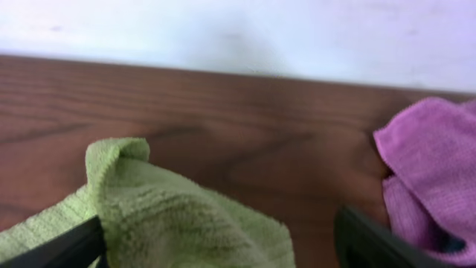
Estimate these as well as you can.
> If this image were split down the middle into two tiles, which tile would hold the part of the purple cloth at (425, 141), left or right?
right
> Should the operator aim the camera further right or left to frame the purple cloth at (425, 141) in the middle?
right
